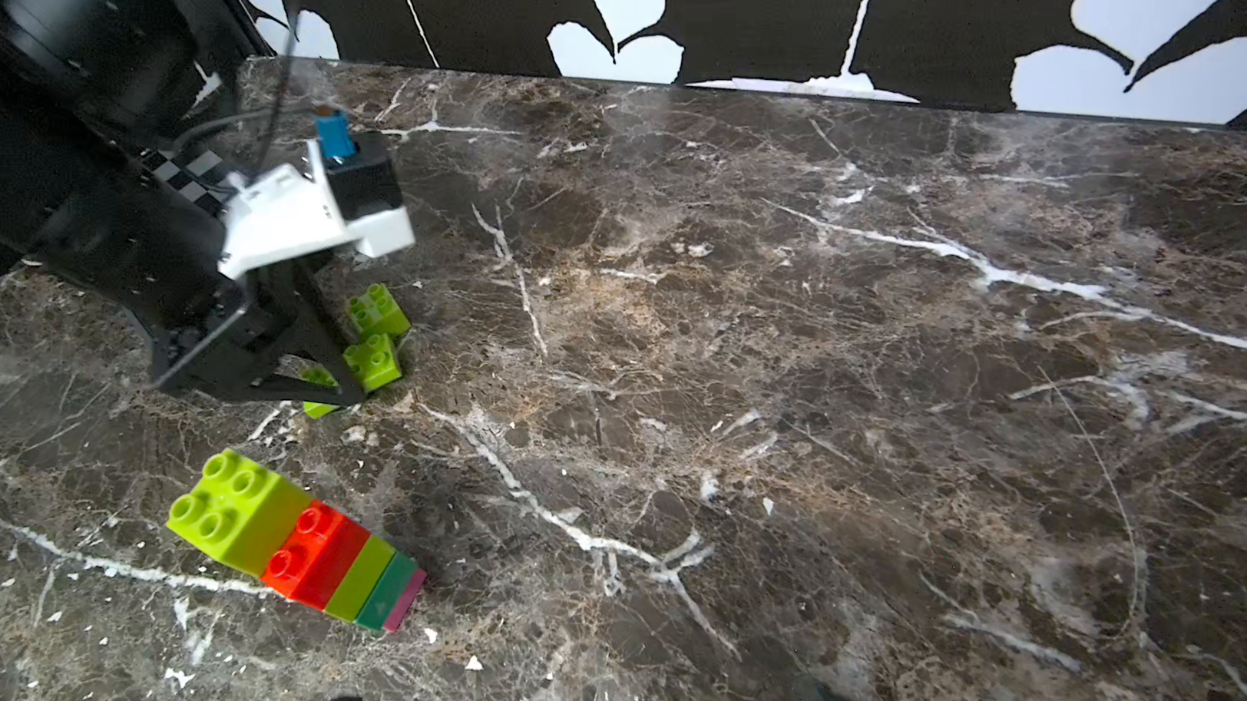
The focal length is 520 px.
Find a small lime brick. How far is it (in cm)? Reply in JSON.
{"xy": [238, 512], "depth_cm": 17.8}
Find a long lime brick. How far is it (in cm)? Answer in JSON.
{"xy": [376, 553], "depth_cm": 21.9}
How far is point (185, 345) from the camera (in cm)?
24.9
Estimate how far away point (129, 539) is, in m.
0.329
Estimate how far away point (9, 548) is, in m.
0.344
